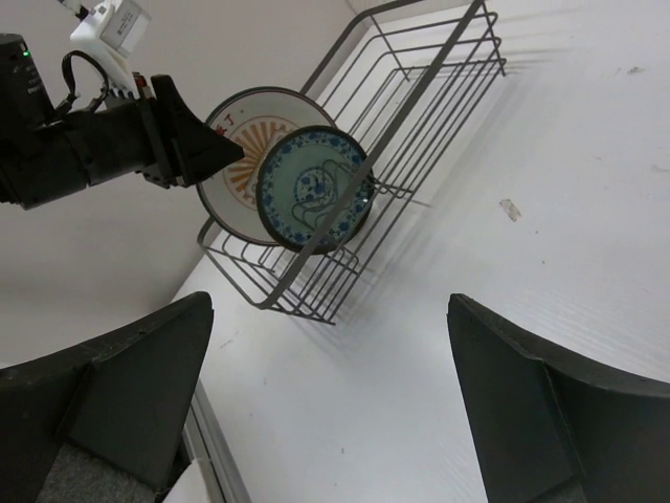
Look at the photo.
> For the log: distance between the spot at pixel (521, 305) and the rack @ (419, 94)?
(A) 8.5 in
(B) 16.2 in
A
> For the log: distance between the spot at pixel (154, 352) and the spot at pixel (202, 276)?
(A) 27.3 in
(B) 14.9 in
A
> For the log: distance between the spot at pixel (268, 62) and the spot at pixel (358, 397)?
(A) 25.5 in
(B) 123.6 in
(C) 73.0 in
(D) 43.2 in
A
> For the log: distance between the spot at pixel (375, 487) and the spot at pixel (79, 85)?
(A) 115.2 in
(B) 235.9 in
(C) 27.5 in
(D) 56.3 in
C
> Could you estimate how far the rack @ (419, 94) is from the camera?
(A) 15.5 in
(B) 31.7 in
A
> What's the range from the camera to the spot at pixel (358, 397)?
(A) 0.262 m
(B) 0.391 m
B
